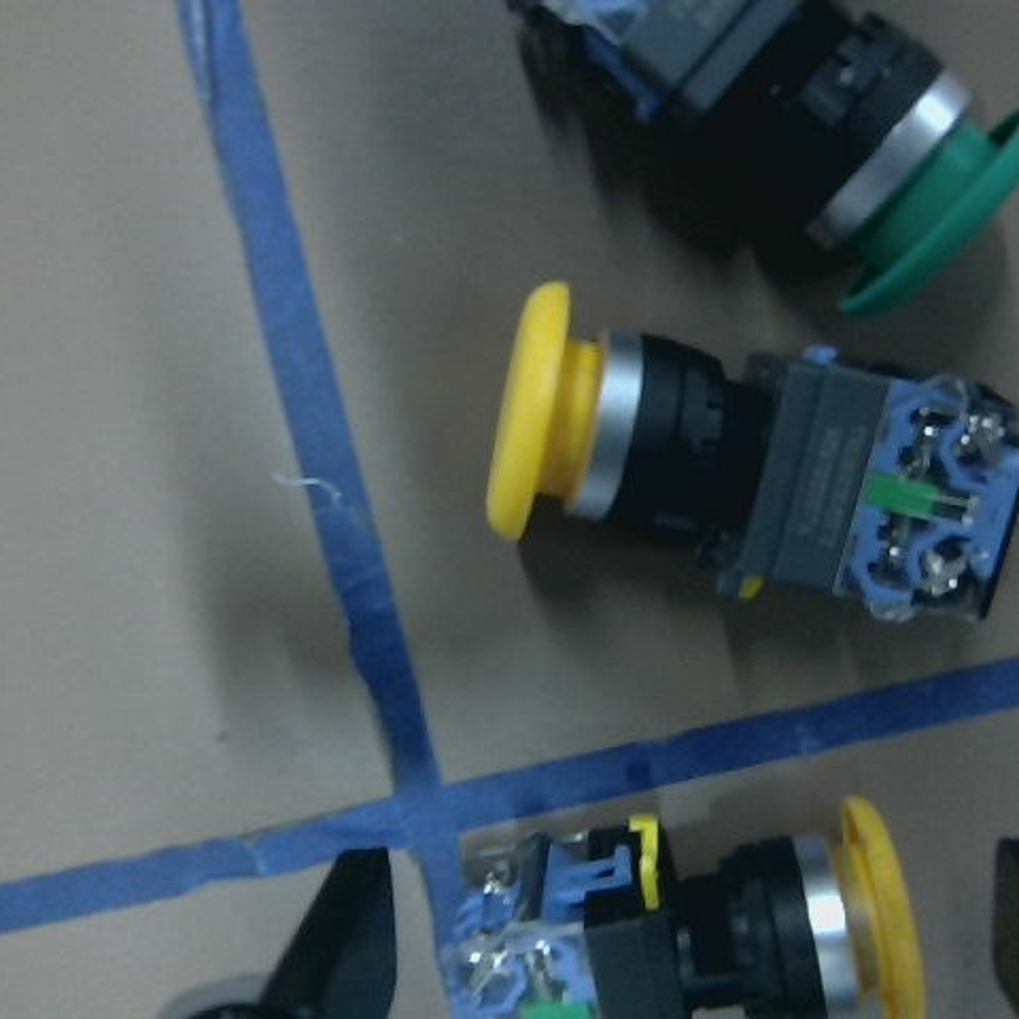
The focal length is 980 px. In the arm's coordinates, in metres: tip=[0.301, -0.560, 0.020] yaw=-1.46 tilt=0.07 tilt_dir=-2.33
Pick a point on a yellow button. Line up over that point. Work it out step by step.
Yellow button: at (771, 935)
Going straight down, the gripper lands at: (671, 802)
Gap right in the image: about 0.013 m
Gap up in the image: about -0.009 m
Image right, in the arm's axes = (cos(yaw), sin(yaw)) = (cos(-1.46), sin(-1.46)) = (0.111, -0.994)
Image up, in the arm's axes = (-sin(yaw), cos(yaw)) = (0.994, 0.111)
Move = gap right * image right + gap up * image up = 0.013 * (0.111, -0.994) + (-0.009) * (0.994, 0.111) = (-0.008, -0.014) m
New position = tip + move = (0.301, -0.560) + (-0.008, -0.014) = (0.293, -0.574) m
Distance to move = sqrt((-0.008)^2 + (-0.014)^2) = 0.016 m
Lined up before moving (within 0.02 m)? 0.016 < 0.02, so yes
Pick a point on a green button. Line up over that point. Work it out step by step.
Green button: at (856, 126)
Going straight down, the gripper lands at: (671, 802)
Gap right in the image: about 0.022 m
Gap up in the image: about 0.111 m
Image right, in the arm's axes = (cos(yaw), sin(yaw)) = (cos(-1.46), sin(-1.46)) = (0.111, -0.994)
Image up, in the arm's axes = (-sin(yaw), cos(yaw)) = (0.994, 0.111)
Move = gap right * image right + gap up * image up = 0.022 * (0.111, -0.994) + 0.111 * (0.994, 0.111) = (0.113, -0.010) m
New position = tip + move = (0.301, -0.560) + (0.113, -0.010) = (0.414, -0.570) m
Distance to move = sqrt(0.113^2 + (-0.010)^2) = 0.113 m
Lined up before moving (within 0.02 m)? 0.113 >= 0.02, so no
